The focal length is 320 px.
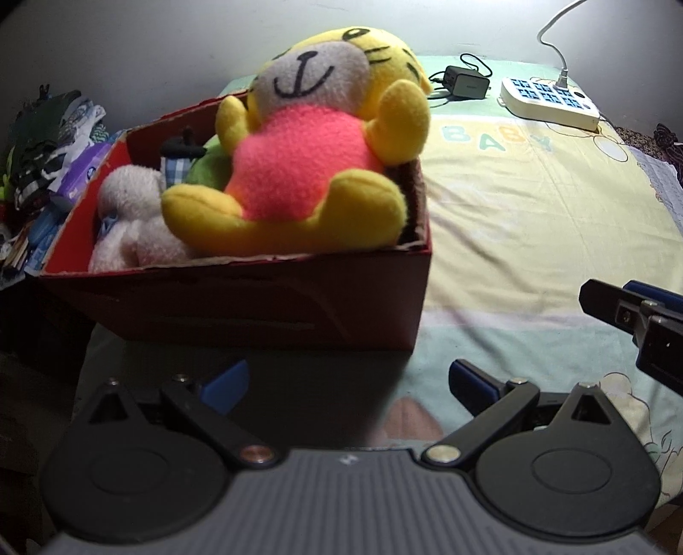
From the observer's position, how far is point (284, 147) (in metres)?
0.141

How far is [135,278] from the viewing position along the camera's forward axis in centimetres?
14.9

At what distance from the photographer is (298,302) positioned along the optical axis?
0.169 m

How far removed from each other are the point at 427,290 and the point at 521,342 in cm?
9.0

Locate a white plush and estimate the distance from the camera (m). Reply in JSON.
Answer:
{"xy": [128, 214], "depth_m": 0.207}

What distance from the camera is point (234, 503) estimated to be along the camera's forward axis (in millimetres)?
44

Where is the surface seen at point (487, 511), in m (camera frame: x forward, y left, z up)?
(0.042, -0.024, -0.040)

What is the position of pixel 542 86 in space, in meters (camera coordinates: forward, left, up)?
(0.380, -0.315, 0.327)

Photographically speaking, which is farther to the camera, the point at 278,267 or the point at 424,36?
the point at 424,36

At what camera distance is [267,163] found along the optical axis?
0.142m

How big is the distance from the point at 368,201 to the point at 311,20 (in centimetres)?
61.4

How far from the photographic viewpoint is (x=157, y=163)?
281 millimetres

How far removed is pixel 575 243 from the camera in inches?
10.46

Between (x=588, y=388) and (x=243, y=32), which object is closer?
(x=588, y=388)

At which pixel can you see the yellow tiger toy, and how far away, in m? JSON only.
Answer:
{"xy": [307, 150], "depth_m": 0.139}

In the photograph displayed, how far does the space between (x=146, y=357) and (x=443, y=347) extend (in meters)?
0.272

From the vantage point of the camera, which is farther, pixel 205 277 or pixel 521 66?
pixel 521 66

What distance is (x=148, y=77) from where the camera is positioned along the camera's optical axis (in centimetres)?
52.7

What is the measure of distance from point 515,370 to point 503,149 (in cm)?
27.9
